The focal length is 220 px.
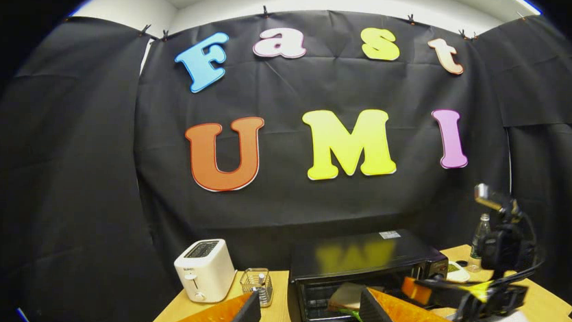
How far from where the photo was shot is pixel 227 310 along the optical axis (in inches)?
3.87

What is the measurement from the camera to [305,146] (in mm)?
781

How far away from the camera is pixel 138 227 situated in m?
0.70

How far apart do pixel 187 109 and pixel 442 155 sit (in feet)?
3.45

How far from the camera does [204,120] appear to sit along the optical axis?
2.662 feet

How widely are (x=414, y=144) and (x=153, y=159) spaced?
3.442 feet

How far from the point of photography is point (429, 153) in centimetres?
73.3

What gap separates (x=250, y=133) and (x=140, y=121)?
0.53m

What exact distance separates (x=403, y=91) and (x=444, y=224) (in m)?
0.67

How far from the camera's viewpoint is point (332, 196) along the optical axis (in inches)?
29.35

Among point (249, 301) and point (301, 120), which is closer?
point (249, 301)

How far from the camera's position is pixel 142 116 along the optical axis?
81.2cm

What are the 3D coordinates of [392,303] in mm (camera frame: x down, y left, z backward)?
(96, -64, -94)

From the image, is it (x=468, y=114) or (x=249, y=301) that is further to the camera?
(x=468, y=114)

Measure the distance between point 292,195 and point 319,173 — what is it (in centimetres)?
12.9

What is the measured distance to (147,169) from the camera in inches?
30.98

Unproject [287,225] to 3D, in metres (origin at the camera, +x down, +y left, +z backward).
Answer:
(0.253, -0.002, -0.734)

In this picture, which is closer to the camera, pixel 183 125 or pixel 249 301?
pixel 249 301

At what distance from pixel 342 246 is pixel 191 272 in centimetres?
40.2

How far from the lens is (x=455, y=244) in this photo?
0.69 metres

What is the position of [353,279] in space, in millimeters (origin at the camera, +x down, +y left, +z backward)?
(232, -116, -316)
